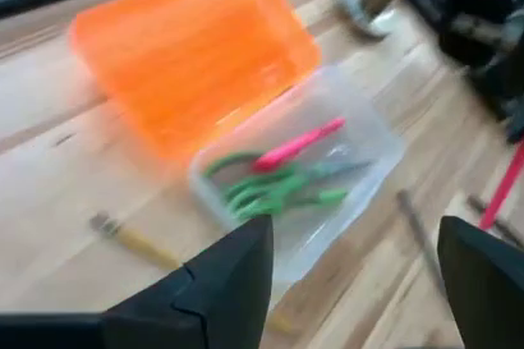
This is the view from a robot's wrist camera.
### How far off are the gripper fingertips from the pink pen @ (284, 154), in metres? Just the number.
0.288

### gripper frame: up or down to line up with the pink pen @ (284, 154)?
down

